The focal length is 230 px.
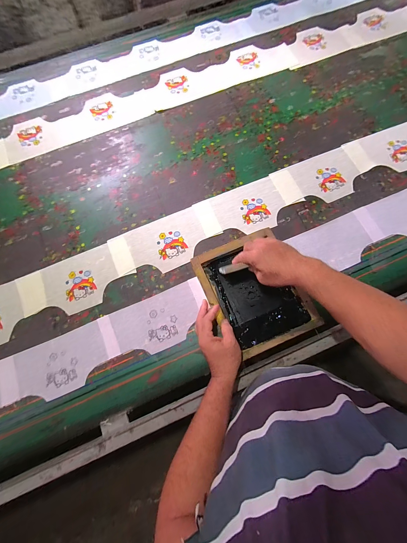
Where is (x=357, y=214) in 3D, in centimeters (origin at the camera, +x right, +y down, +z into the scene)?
(43.1, -15.8, 63.5)

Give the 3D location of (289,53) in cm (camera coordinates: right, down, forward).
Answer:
(30.3, -77.0, 80.0)

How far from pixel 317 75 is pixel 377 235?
1.957 ft

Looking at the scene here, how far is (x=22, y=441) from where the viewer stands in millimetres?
515

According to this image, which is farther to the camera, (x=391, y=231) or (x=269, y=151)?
(x=269, y=151)

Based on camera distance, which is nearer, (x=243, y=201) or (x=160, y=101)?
(x=243, y=201)

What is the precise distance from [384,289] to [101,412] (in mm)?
809

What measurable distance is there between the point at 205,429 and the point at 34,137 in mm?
953

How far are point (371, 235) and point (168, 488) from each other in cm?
73.1

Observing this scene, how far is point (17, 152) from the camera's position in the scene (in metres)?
0.713

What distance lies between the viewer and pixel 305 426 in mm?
314

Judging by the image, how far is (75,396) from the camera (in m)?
0.535

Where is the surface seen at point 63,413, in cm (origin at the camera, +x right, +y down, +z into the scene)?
(-32.8, 33.2, 53.1)

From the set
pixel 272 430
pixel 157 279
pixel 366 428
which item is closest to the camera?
pixel 366 428

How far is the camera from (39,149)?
28.32 inches

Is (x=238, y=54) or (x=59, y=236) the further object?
(x=238, y=54)

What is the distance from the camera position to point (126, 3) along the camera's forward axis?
1149 mm

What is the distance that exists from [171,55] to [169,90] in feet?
0.523

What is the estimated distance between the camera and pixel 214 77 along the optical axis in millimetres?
777

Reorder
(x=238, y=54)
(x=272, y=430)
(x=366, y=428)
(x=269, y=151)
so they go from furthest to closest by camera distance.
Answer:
(x=238, y=54) > (x=269, y=151) > (x=272, y=430) > (x=366, y=428)

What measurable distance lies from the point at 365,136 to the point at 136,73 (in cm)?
78.9

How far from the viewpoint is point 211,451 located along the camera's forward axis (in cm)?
39.1

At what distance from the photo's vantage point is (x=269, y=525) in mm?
220
